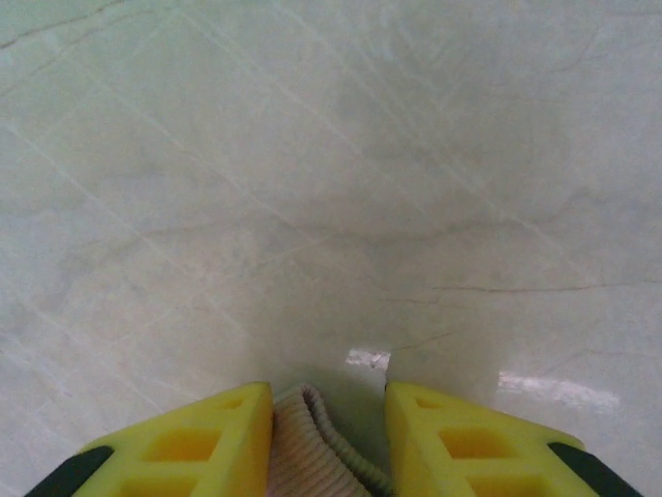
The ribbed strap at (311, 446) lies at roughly 0.087 m from the camera.
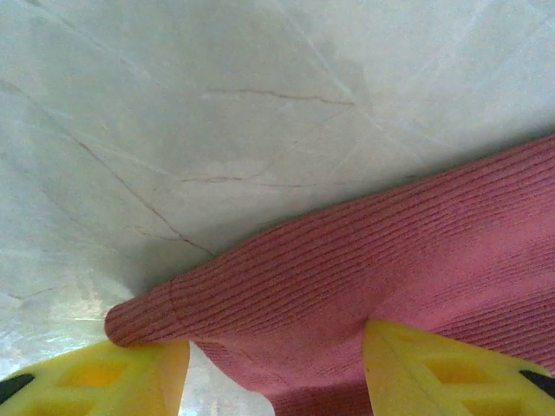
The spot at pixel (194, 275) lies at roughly 0.075 m from the camera.
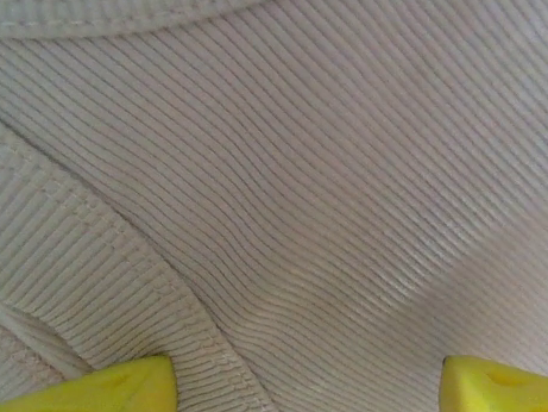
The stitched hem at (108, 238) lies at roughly 0.081 m from the camera.
